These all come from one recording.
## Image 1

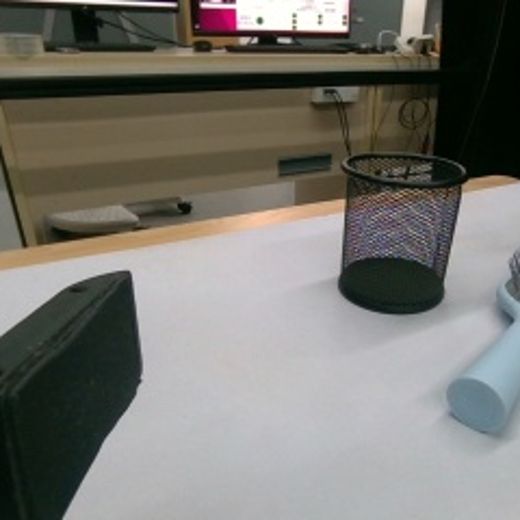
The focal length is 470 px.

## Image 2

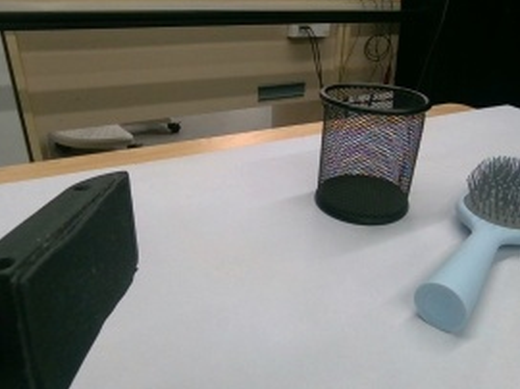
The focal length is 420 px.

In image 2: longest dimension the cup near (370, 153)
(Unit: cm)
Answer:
12.5 cm
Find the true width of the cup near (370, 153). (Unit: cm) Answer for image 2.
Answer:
7.7 cm
